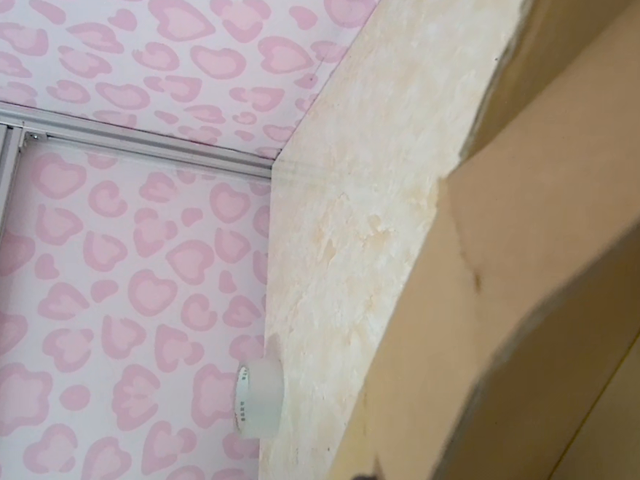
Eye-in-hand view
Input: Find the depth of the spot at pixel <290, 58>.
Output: 65.8 cm
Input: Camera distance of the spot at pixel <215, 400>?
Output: 81.8 cm
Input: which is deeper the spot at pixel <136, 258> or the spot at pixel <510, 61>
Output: the spot at pixel <136, 258>
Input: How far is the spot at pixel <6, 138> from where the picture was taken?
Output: 78.2 cm
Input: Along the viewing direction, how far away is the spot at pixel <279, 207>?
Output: 78.7 cm
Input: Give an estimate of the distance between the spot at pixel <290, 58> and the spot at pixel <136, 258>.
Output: 39.8 cm
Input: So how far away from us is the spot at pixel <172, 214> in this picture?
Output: 86.8 cm
